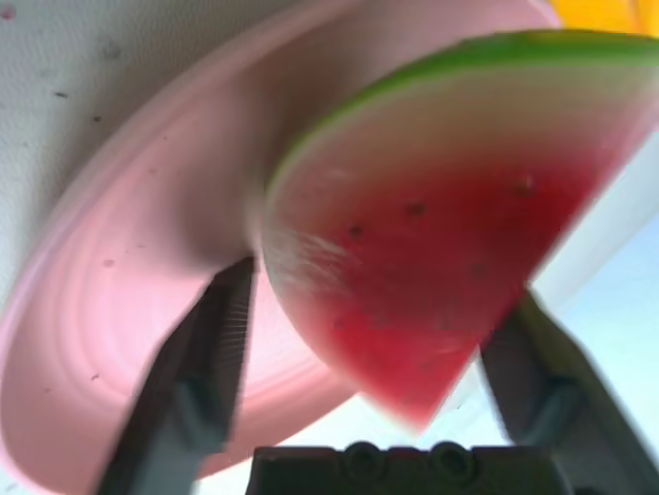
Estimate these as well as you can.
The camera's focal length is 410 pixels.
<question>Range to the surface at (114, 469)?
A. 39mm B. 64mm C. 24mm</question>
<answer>B.</answer>
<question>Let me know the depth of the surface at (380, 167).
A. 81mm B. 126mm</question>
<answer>A.</answer>
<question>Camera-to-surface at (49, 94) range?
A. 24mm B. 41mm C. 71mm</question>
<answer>C.</answer>
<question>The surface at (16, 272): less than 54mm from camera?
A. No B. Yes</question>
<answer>A.</answer>
